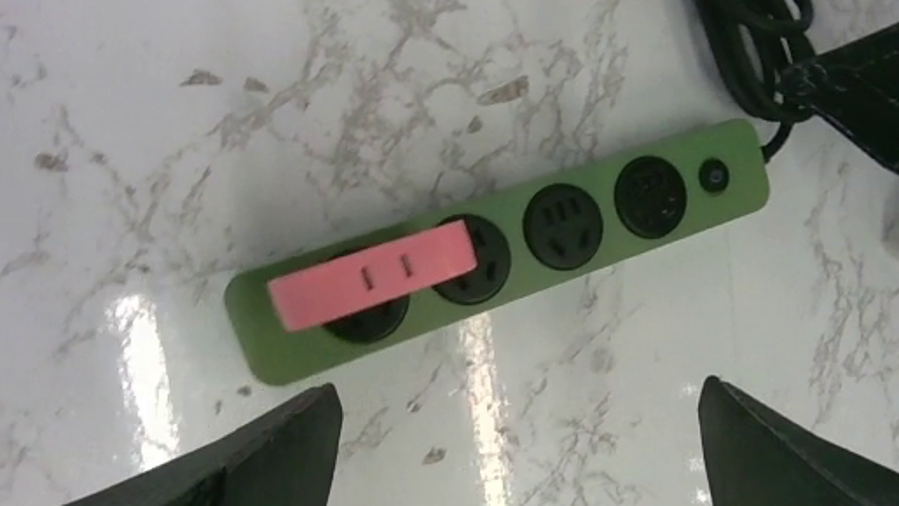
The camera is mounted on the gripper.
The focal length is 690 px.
Q1. To tap the pink plug on the edge farthest from the gripper, which edge should the gripper aim for, right or left as seen by the camera?
A1. left

Q2. If the power strip is pushed straight away from the pink plug, which way does the power strip slide in the image, left or right?
A2. right

